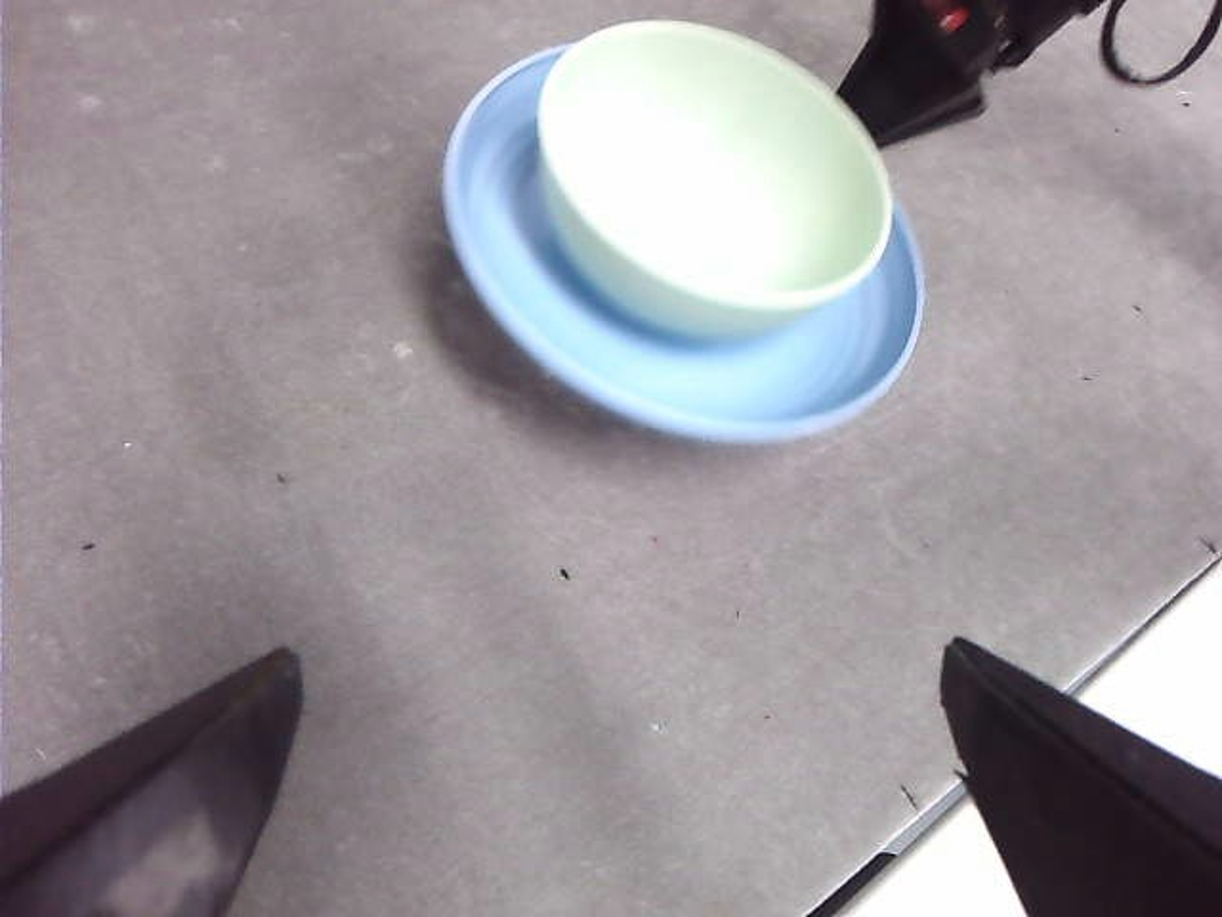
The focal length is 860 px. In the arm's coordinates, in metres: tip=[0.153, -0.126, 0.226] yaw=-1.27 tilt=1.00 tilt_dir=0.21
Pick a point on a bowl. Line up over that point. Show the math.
Bowl: pixel (709, 172)
Where the gripper would land: below the image
Offset right in the image ≈ 0.059 m
Offset up in the image ≈ 0.311 m
Image right, in the arm's axes = (cos(yaw), sin(yaw)) = (cos(-1.27), sin(-1.27)) = (0.296, -0.955)
Image up, in the arm's axes = (-sin(yaw), cos(yaw)) = (0.955, 0.296)
Move = offset right × image right + offset up × image up = 0.059 × (0.296, -0.955) + 0.311 × (0.955, 0.296) = (0.314, 0.036) m
Goal = tip + move = (0.153, -0.126) + (0.314, 0.036) = (0.467, -0.090) m
Distance to move = √(0.314² + 0.036²) = 0.316 m
Lined up before moving (within 0.02 m)? 0.316 ≥ 0.02, so no
